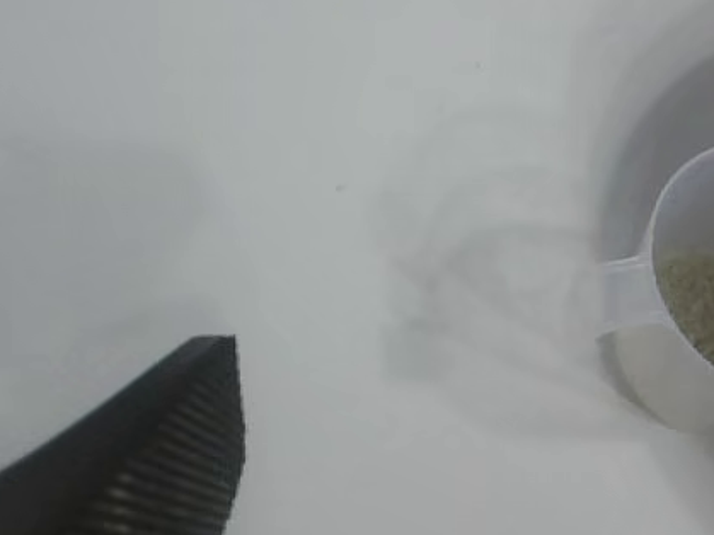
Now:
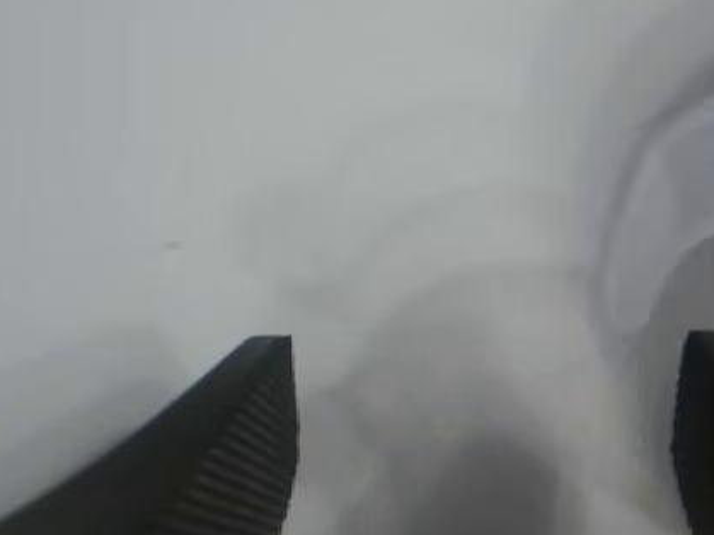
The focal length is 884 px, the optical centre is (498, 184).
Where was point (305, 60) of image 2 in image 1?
[405, 54]
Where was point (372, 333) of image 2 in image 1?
[441, 245]
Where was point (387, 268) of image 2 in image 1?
[452, 205]
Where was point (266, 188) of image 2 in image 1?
[381, 148]
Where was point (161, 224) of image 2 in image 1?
[321, 169]
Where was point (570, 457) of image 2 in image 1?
[546, 323]
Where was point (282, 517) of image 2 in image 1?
on the gripper
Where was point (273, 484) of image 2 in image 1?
on the gripper
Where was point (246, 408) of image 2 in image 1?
on the gripper
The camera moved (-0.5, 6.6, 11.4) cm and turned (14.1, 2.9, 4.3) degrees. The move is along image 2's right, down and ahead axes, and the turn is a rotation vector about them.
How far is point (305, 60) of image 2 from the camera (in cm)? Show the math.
In image 1: (405, 54)
Lens distortion: small
Without the rotation = (405, 54) rotated by (-14.1, -2.9, -4.3) degrees = (359, 282)
Parallax in y = 282 - 60 = 222 px
Pixels from centre = 282 - 184 = 98 px
Depth = (focal length * move down - pixels from centre * move ahead) / parallax = (884 * 6.6 - 98 * 11.4) / 222 = (5834.4 - 1117.2) / 222 = 4717.2 / 222 = 21.2 cm
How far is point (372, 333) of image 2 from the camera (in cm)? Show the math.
In image 1: (441, 245)
Lens distortion: small
Without the rotation = (441, 245) rotated by (-14.1, -2.9, -4.3) degrees = (405, 479)
Parallax in y = 479 - 333 = 146 px
Pixels from centre = 479 - 184 = 295 px
Depth = (focal length * move down - pixels from centre * move ahead) / parallax = (884 * 6.6 - 295 * 11.4) / 146 = (5834.4 - 3363) / 146 = 2471.4 / 146 = 16.9 cm
